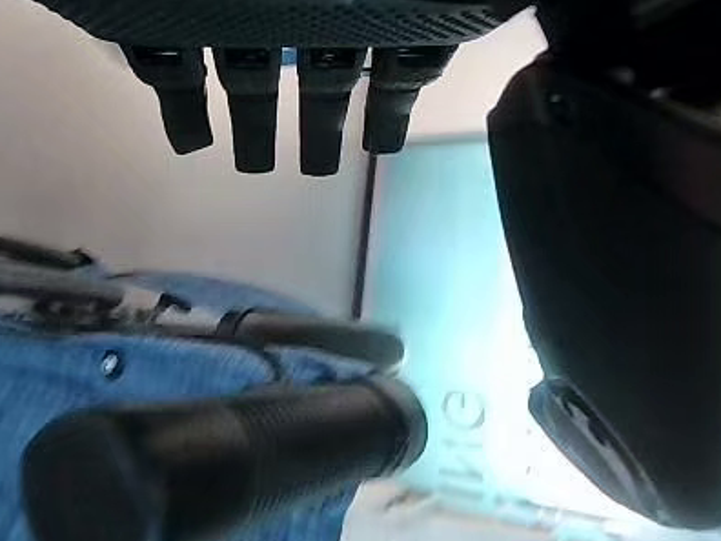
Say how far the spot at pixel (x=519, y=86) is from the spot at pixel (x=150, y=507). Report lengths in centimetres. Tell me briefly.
About 7.8 centimetres apart.
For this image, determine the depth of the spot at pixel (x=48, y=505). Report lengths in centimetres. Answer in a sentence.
It's 7.7 centimetres away.
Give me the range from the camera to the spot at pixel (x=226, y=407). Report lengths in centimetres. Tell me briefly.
10.4 centimetres from the camera.
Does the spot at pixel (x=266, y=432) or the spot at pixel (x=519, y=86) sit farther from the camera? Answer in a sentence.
The spot at pixel (x=266, y=432) is the farther one.
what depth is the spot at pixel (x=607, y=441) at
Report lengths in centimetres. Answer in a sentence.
It's roughly 8.4 centimetres from the lens.
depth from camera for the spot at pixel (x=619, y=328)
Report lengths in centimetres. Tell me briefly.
7.4 centimetres or so.
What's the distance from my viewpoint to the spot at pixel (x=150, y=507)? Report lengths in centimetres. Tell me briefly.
Close to 7.9 centimetres.
